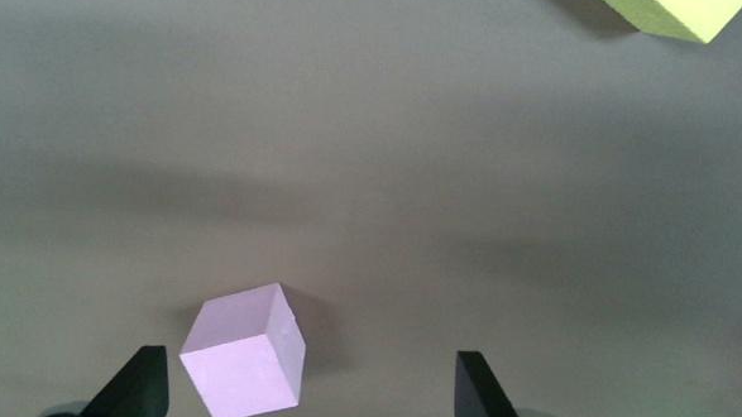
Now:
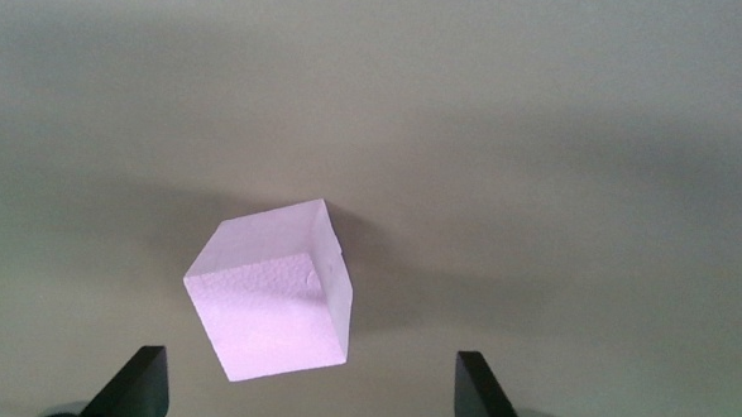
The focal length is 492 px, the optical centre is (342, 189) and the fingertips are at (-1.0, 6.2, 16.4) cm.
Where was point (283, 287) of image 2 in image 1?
[250, 358]
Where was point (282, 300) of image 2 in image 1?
[249, 366]
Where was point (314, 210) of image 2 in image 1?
[272, 292]
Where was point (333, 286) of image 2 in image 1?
[287, 350]
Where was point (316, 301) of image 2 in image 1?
[273, 365]
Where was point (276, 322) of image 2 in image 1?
[246, 381]
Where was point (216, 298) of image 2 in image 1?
[203, 367]
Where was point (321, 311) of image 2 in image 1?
[278, 371]
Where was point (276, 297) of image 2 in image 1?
[245, 364]
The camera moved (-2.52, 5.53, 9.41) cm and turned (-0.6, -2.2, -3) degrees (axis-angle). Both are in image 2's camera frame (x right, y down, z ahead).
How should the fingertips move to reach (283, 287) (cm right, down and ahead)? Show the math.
Match in image 1: (250, 358)
Lens distortion: small
Corrected for the turn = (250, 358) rotated by (0.6, 2.2, 3) degrees = (261, 347)
Parallax in y = 347 - 287 = 60 px
Pixels from centre = 347 - 189 = 158 px
Depth = (focal length * move down - pixels from centre * move ahead) / parallax = (492 * 5.53 - 158 * 9.41) / 60 = (2720.76 - 1486.78) / 60 = 1233.98 / 60 = 20.6 cm
Right of the camera = (x - centre x) * depth / focal length = (283 - 342) * 20.6 / 492 = -2.5 cm
Down from the camera = (y - centre y) * depth / focal length = (287 - 189) * 20.6 / 492 = 4.1 cm
From the fingertips = (right, down, depth) - fingertips = (-2.5, 4.1, 20.6) - (-1.0, 6.2, 16.4) = (-1.5, -2.1, 4.2) cm
Would closing now pinch that exact spot? no
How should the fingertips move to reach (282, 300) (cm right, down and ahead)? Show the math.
Match in image 1: (249, 366)
Lens distortion: small
Corrected for the turn = (249, 366) rotated by (0.6, 2.2, 3) degrees = (260, 354)
Parallax in y = 354 - 300 = 54 px
Pixels from centre = 354 - 189 = 165 px
Depth = (focal length * move down - pixels from centre * move ahead) / parallax = (492 * 5.53 - 165 * 9.41) / 54 = (2720.76 - 1552.65) / 54 = 1168.11 / 54 = 21.6 cm
Right of the camera = (x - centre x) * depth / focal length = (282 - 342) * 21.6 / 492 = -2.6 cm
Down from the camera = (y - centre y) * depth / focal length = (300 - 189) * 21.6 / 492 = 4.9 cm
From the fingertips = (right, down, depth) - fingertips = (-2.6, 4.9, 21.6) - (-1.0, 6.2, 16.4) = (-1.6, -1.3, 5.2) cm
Would closing now pinch that exact spot? no
